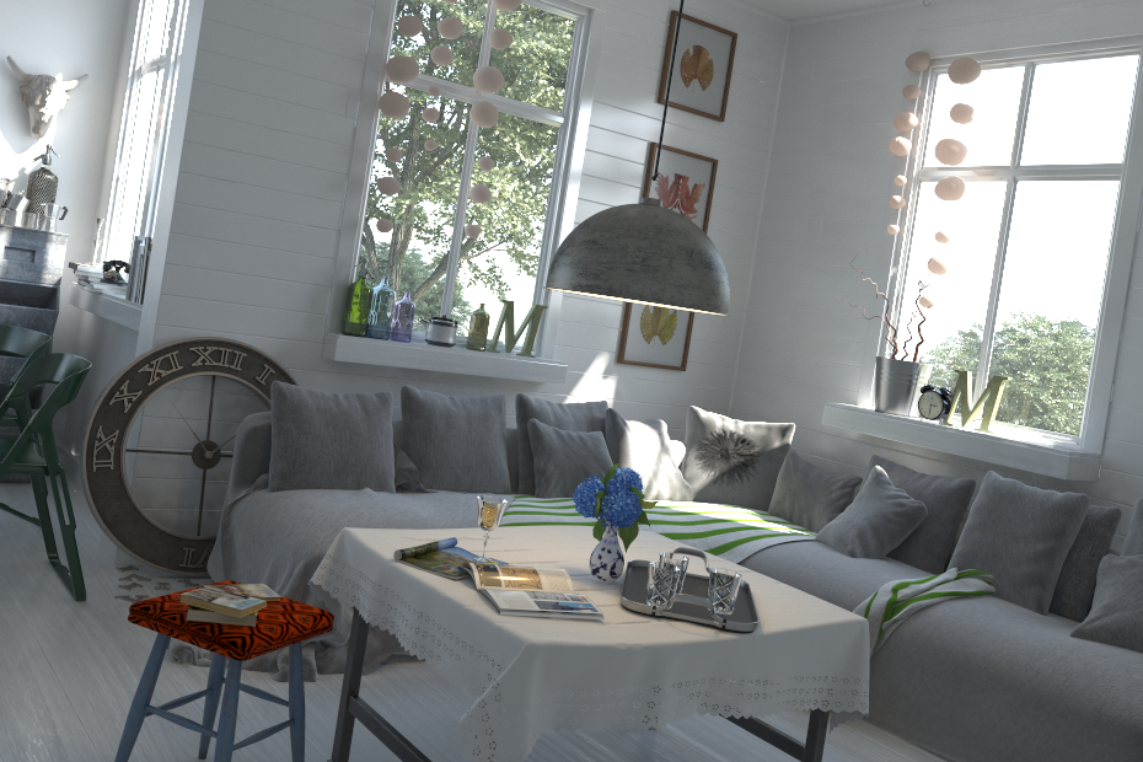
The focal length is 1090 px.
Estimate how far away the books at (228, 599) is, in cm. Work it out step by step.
Edges: (184, 591), (260, 610)
Actual span ≈ 21.2 cm
Span in pixels = √((260 - 184)² + (610 - 591)²) = 78 px
Depth = focal length × actual span / span in pixels = 1090 × 21.2 / 78 = 296.3 cm
